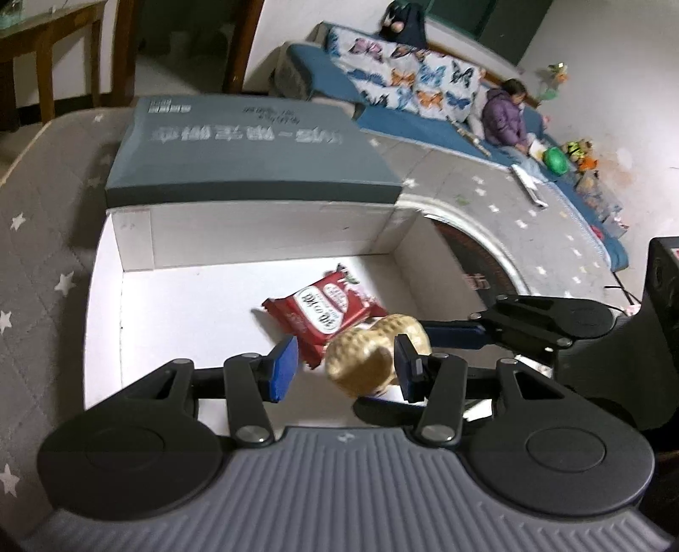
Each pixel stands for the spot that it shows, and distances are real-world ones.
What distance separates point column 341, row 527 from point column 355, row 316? ~20.3 cm
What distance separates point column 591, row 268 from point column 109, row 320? ~80.8 cm
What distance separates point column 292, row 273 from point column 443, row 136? ~166.7 cm
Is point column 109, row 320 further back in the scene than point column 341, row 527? yes
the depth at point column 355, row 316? ~23.9 cm
